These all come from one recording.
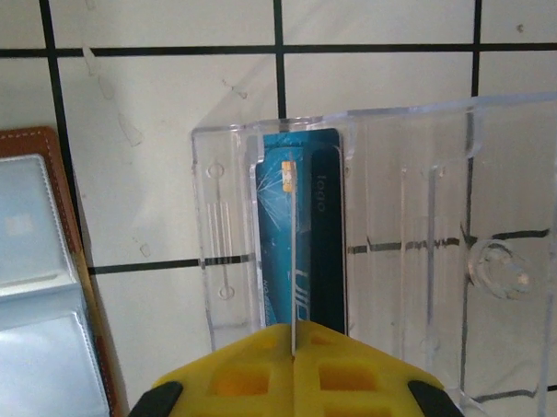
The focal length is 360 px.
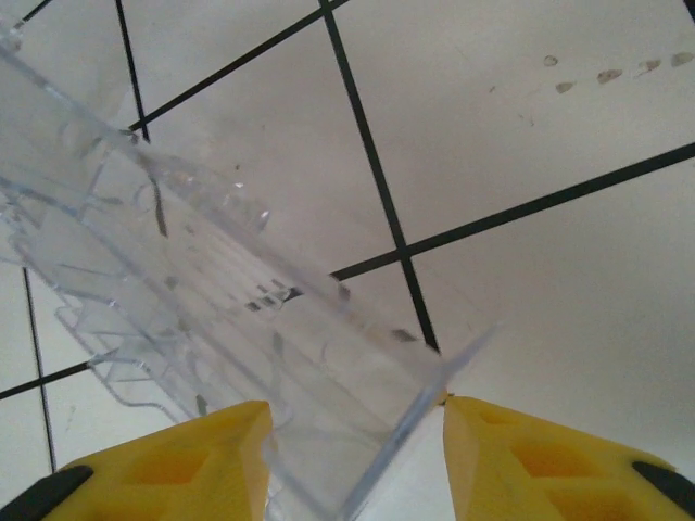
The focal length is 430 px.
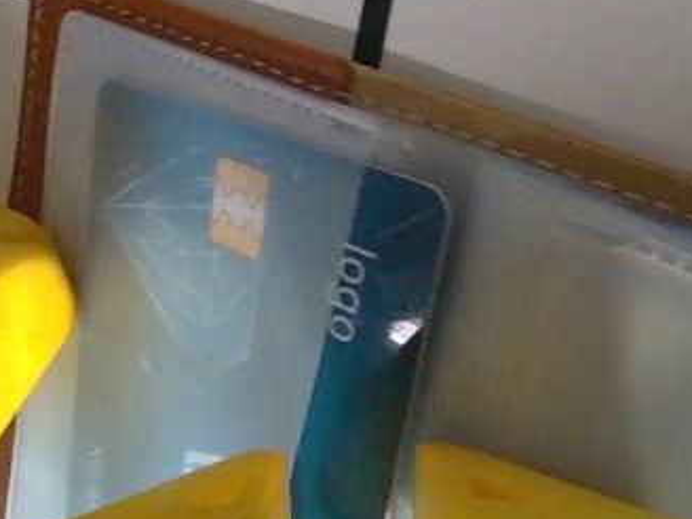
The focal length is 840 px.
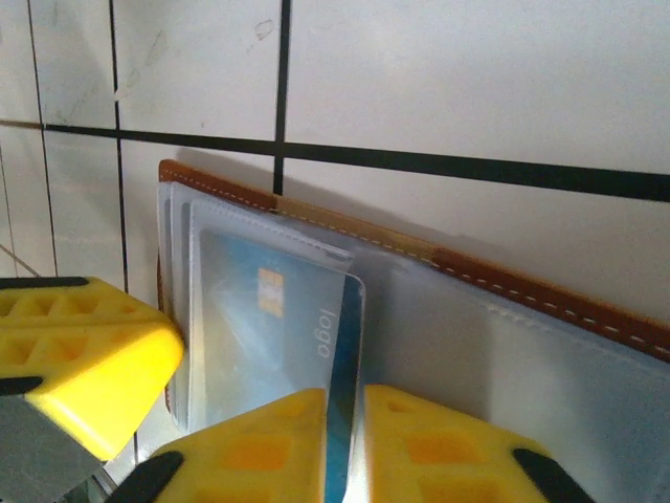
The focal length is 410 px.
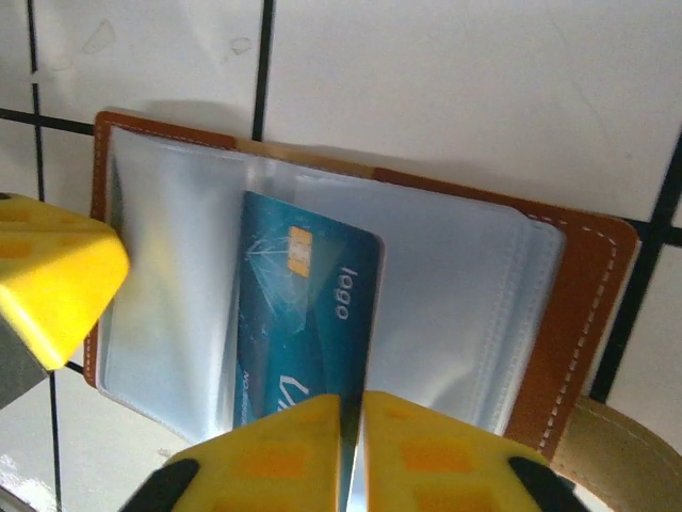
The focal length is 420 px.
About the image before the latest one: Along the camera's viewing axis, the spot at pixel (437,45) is 3.1 inches out.
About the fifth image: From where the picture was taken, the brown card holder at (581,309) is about 3.5 inches away.
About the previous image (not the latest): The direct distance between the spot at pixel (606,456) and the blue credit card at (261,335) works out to 3.0 inches.
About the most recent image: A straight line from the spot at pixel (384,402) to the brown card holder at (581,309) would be 1.8 inches long.
